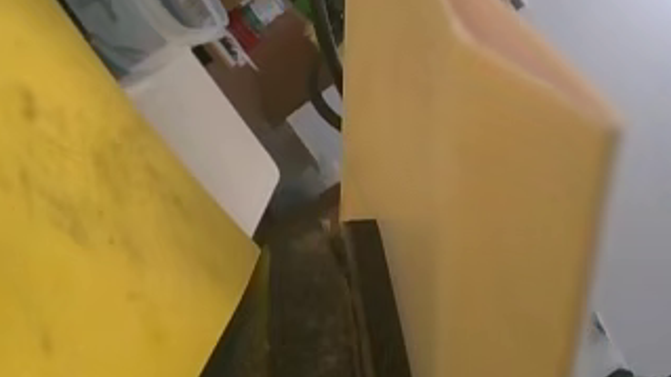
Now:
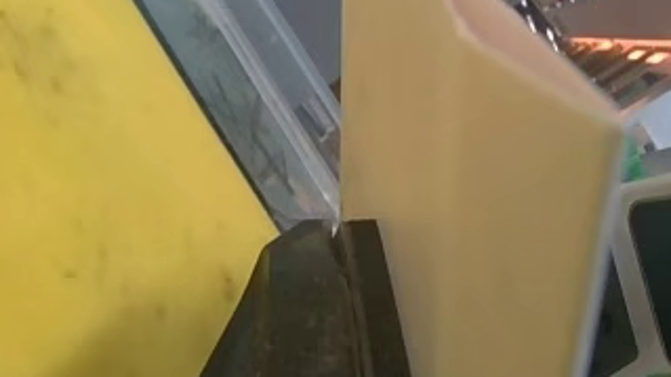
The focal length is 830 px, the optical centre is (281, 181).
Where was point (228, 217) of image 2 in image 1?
[30, 36]
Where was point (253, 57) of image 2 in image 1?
out of view
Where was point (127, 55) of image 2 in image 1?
out of view
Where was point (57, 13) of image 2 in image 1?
out of view
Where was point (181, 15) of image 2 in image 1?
out of view
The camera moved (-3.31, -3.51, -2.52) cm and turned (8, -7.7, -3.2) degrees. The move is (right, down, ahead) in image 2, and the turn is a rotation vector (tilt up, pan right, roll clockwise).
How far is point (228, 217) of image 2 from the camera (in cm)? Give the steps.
Same point in image 1: (30, 36)
Lens distortion: small
Corrected for the turn = (30, 36) rotated by (-8, 7.7, 3.2) degrees = (155, 146)
Shift in x = 155 - 228 = -73 px
Pixels from centre = 155 - 281 = -126 px
Depth = (focal length * move right - pixels from centre * move ahead) / shift = (830 * (-3.31) - (-126) * (-2.52)) / (-73) = (-2747.3 - 317.52) / (-73) = -3064.82 / (-73) = 42.0 cm
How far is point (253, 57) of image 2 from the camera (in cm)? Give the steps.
Same point in image 1: out of view, so can't triangulate
Estimated depth: about 48.7 cm
